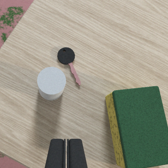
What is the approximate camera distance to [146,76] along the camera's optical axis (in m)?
0.290

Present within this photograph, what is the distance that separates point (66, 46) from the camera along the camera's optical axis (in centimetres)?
28.0

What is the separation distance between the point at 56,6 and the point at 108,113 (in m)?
0.175

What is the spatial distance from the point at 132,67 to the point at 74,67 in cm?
8.4

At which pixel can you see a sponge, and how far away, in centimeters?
(139,128), 23.1 centimeters

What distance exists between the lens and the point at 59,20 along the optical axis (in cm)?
28.7

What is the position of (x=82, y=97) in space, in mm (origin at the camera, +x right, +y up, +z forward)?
(-2, -19, 266)

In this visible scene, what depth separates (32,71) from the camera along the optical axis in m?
0.262

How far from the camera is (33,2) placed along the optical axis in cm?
28.8

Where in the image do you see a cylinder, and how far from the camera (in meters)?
(51, 83), 0.221 meters

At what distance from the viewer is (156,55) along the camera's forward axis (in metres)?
0.301

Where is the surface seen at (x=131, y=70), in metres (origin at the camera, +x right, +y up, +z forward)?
(0.068, 0.019, 0.288)

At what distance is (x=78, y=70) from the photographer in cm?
27.4

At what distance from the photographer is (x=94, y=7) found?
30.3 centimetres

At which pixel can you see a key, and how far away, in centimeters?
(68,60), 27.1 centimeters
